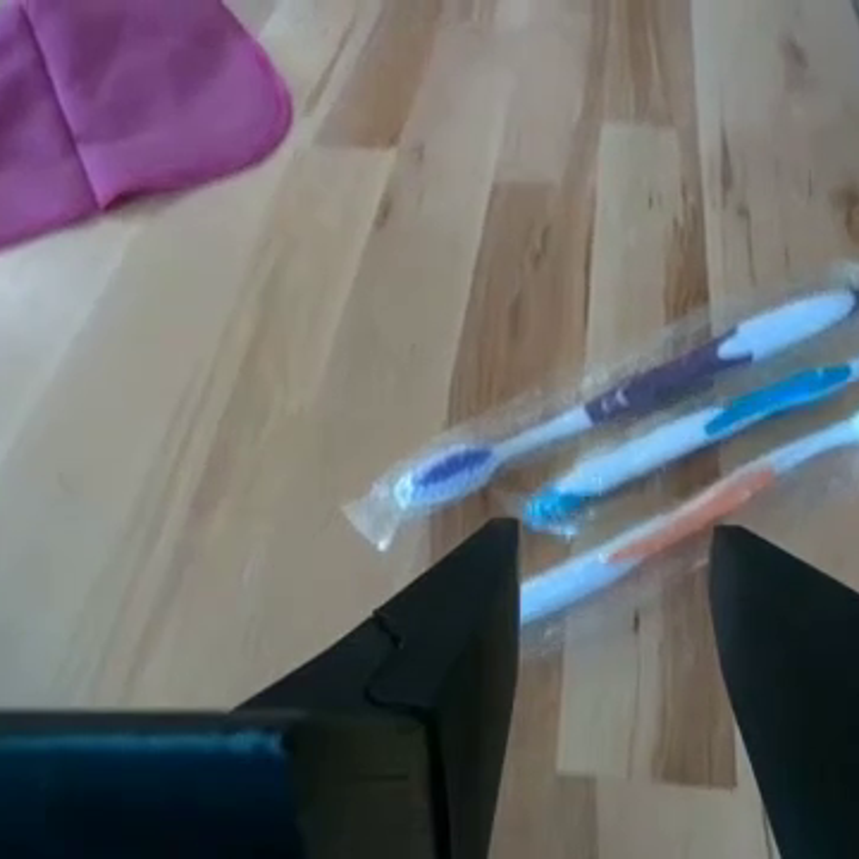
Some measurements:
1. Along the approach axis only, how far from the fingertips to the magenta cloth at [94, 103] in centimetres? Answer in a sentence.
The fingertips would draw even with the magenta cloth at [94, 103] after a forward move of 27.3 centimeters.
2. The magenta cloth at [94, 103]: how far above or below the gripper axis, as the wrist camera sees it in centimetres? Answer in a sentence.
In the wrist camera image, the vertical offset of the magenta cloth at [94, 103] from the gripper's pointing line is 7.8 centimeters up.
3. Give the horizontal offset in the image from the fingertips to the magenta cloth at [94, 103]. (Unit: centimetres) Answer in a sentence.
The side offset from the fingertips to the magenta cloth at [94, 103] works out to 21.2 centimeters left.
